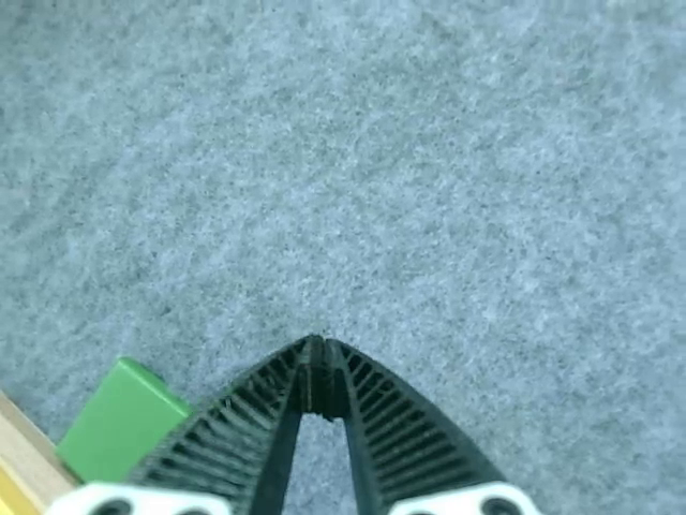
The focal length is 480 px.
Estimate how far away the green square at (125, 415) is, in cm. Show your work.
Physical size ≈ 3.7 cm
Edge pixels: (72, 471), (160, 380)
Size in pixels = √((160 − 72)² + (471 − 380)²) = 127 px
Distance = focal length × physical size ÷ size in pixels = 480 × 3.7 ÷ 127 = 14.0 cm
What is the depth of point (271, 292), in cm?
15.7
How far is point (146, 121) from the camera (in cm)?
18.7
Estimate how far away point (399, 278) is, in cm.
15.2
